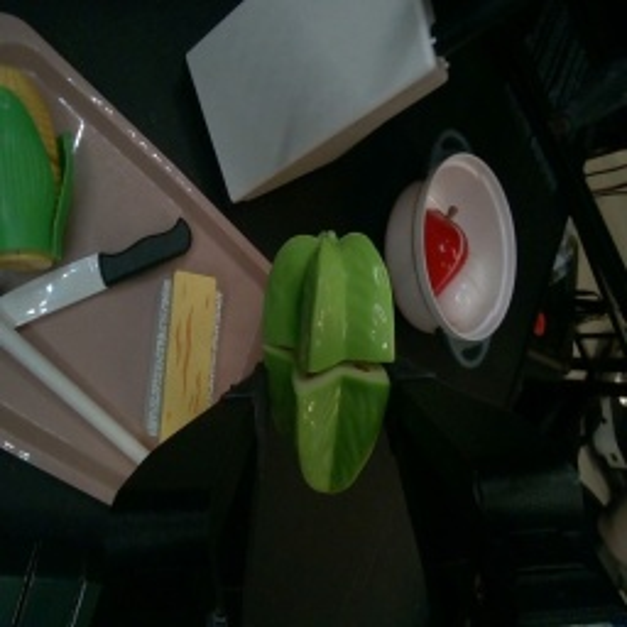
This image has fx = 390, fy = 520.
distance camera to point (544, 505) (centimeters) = 7
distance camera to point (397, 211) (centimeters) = 32
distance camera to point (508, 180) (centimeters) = 41
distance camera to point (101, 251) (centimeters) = 22
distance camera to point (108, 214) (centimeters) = 23
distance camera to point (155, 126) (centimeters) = 24
